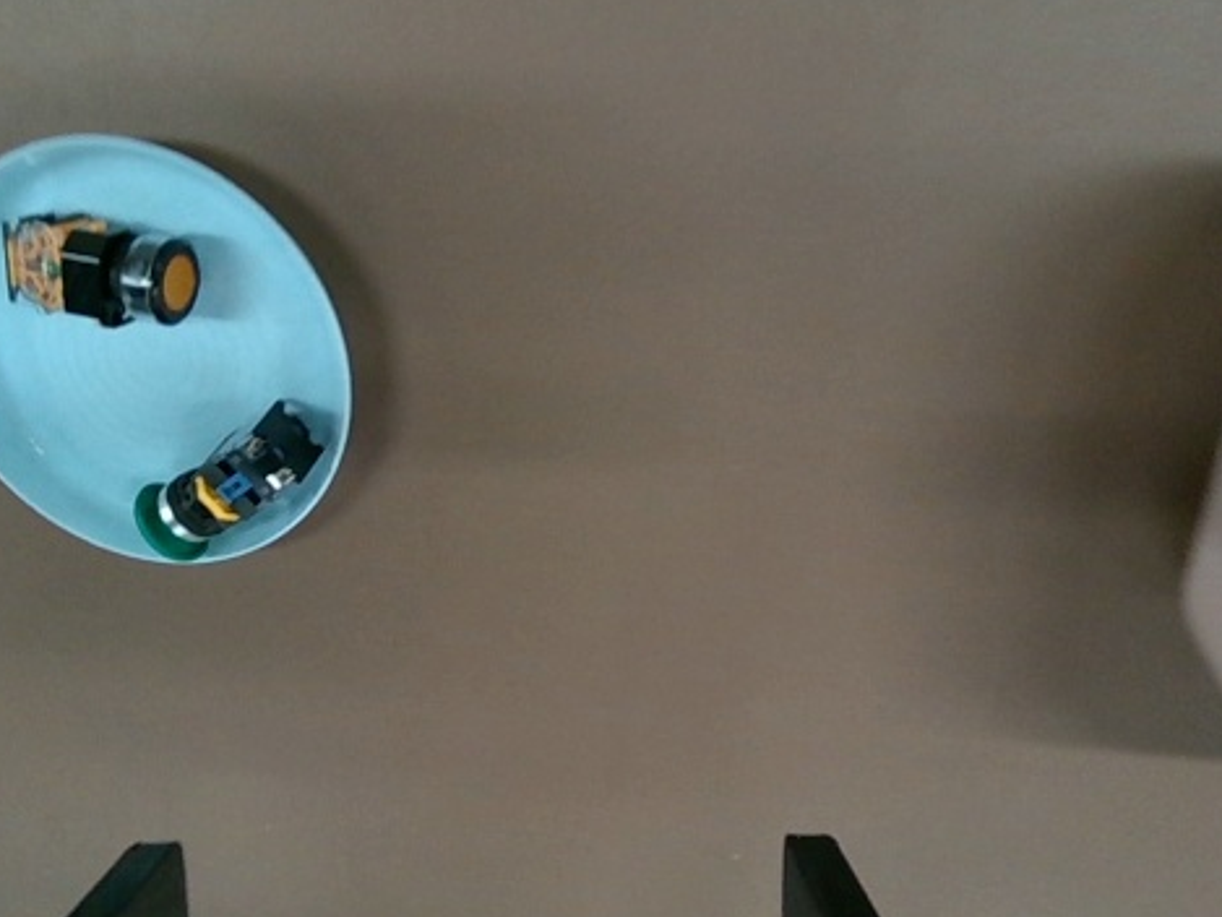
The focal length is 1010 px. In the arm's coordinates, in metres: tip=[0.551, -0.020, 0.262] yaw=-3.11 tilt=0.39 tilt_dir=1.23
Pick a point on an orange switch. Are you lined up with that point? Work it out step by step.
Orange switch: pixel (108, 274)
Where the gripper would land: (622, 342)
Offset right in the picture ≈ -0.196 m
Offset up in the picture ≈ 0.033 m
Picture right, in the arm's axes = (cos(yaw), sin(yaw)) = (cos(-3.11), sin(-3.11)) = (-1.000, -0.032)
Picture up, in the arm's axes = (-sin(yaw), cos(yaw)) = (0.032, -1.000)
Move = offset right * picture right + offset up * picture up = -0.196 * (-1.000, -0.032) + 0.033 * (0.032, -1.000) = (0.197, -0.027) m
New position = tip + move = (0.551, -0.020) + (0.197, -0.027) = (0.748, -0.047) m
Length of the move = sqrt(0.197^2 + (-0.027)^2) = 0.199 m
Lined up (within 0.02 m)? 0.199 >= 0.02, so no
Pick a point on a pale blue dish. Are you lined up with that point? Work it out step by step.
Pale blue dish: pixel (3, 384)
Where the gripper would land: (622, 342)
Offset right in the picture ≈ -0.273 m
Offset up in the picture ≈ -0.023 m
Picture right, in the arm's axes = (cos(yaw), sin(yaw)) = (cos(-3.11), sin(-3.11)) = (-1.000, -0.032)
Picture up, in the arm's axes = (-sin(yaw), cos(yaw)) = (0.032, -1.000)
Move = offset right * picture right + offset up * picture up = -0.273 * (-1.000, -0.032) + (-0.023) * (0.032, -1.000) = (0.272, 0.032) m
New position = tip + move = (0.551, -0.020) + (0.272, 0.032) = (0.823, 0.012) m
Length of the move = sqrt(0.272^2 + 0.032^2) = 0.274 m
Lined up (within 0.02 m)? 0.274 >= 0.02, so no
